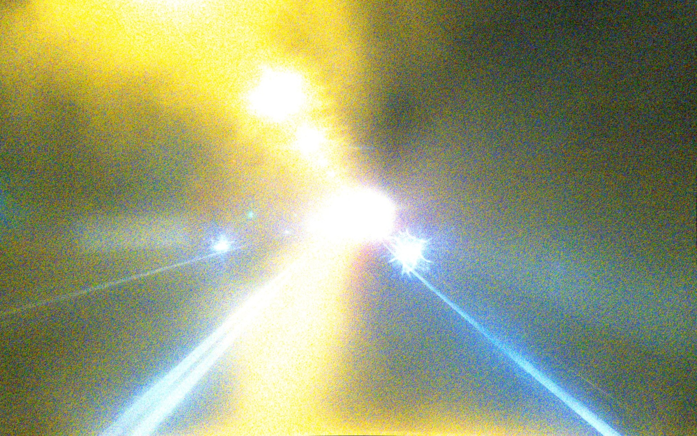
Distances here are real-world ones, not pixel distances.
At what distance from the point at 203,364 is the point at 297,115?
16.9 metres

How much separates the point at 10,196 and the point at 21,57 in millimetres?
4624

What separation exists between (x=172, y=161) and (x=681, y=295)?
21.8 m

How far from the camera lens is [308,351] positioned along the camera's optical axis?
21.9 ft

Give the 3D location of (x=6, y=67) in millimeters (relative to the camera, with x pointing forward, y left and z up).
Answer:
(13998, 8308, 3357)

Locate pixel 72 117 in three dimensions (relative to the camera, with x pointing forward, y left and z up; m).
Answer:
(18.74, 9.02, 2.95)

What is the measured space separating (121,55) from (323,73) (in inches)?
198

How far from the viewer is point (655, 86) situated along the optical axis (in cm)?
686

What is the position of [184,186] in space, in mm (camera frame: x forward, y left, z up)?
(24746, 7150, 1115)

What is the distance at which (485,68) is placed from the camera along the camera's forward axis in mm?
12959

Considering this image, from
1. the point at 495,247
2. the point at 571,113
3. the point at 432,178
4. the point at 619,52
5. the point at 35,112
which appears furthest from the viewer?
the point at 432,178

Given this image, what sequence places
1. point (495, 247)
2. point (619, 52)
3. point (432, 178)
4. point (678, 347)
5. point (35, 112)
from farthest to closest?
point (432, 178) > point (35, 112) > point (495, 247) > point (619, 52) > point (678, 347)

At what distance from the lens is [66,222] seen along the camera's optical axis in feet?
62.7

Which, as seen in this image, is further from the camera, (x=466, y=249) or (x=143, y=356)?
(x=466, y=249)

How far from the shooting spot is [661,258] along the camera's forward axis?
6759 millimetres

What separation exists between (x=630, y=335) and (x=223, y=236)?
1012 inches

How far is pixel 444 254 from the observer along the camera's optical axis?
21.4 metres

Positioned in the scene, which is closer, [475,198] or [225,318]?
[225,318]

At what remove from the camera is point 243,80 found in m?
16.0

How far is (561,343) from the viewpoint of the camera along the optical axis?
21.4 feet

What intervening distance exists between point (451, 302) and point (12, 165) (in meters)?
12.9

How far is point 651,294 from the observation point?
677 cm

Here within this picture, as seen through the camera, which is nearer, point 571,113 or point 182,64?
point 571,113
